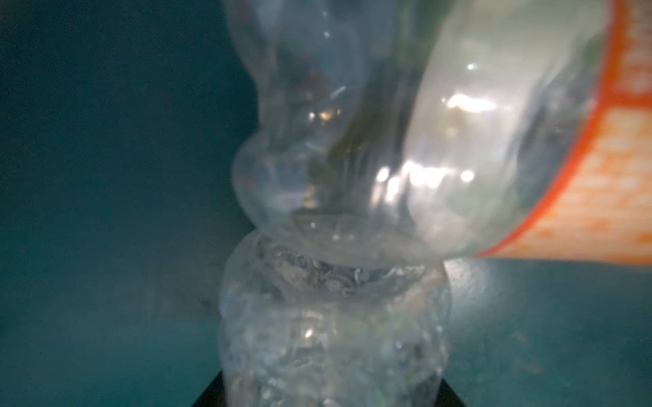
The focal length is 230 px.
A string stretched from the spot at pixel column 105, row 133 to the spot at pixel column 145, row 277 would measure 0.06 m.
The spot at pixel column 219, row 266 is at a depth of 0.10 m.
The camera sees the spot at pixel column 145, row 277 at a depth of 0.10 m.
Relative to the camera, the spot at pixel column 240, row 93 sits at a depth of 0.08 m.
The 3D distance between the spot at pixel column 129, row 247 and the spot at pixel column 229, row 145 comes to 0.06 m.
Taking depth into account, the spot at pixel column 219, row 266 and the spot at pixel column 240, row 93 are 0.06 m apart.
